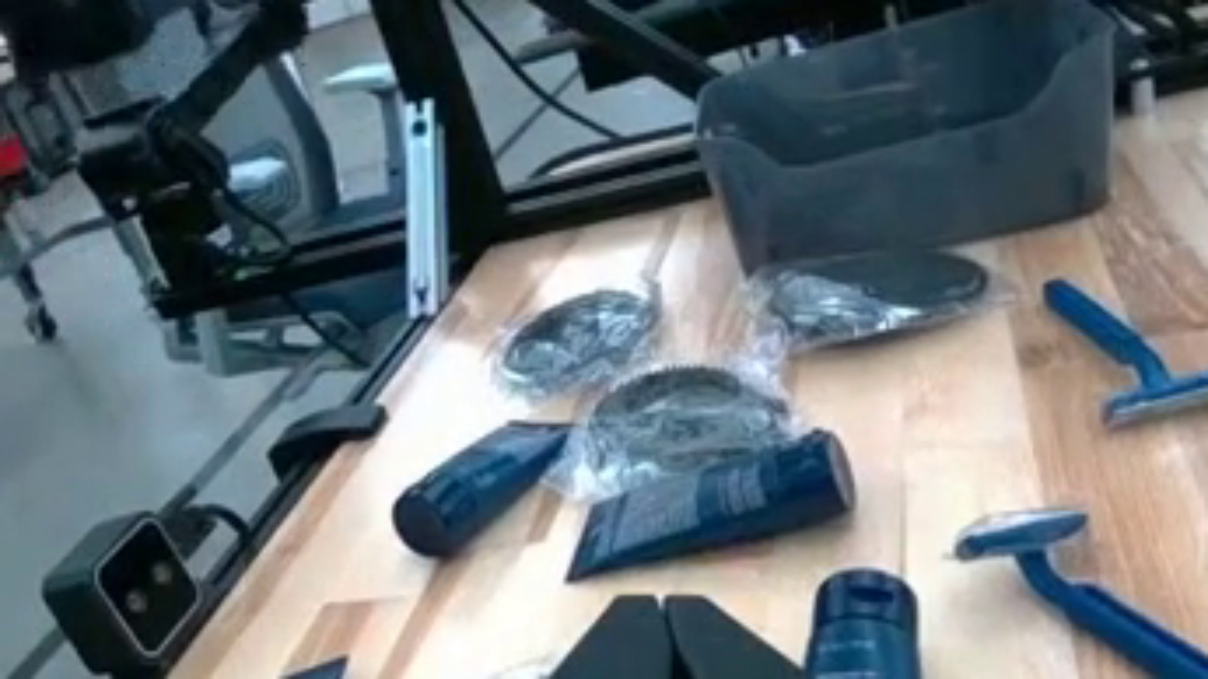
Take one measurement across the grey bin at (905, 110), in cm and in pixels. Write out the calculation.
Real span ~ 18.9 cm
Edge pixels: (713, 184), (1112, 91)
Span in the image = sqrt((1112 - 713)**2 + (184 - 91)**2) = 410 px
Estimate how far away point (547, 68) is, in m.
0.966
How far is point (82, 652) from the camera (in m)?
0.444
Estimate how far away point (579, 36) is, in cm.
85.8
